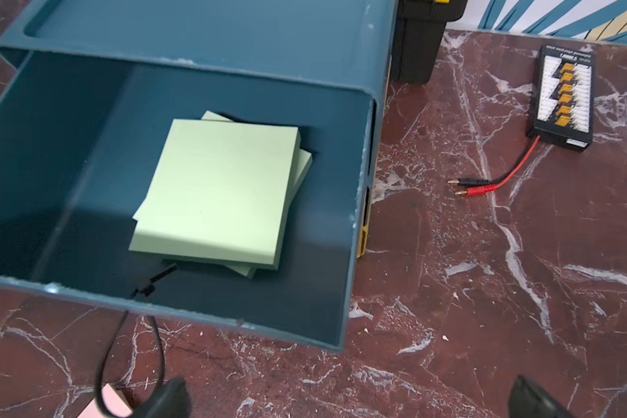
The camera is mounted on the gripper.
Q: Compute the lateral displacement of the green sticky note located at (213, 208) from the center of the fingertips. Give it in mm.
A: Left 73 mm
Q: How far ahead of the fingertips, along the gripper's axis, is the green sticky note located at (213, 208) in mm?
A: Approx. 91 mm
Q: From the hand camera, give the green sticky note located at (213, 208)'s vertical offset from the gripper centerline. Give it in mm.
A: Up 10 mm
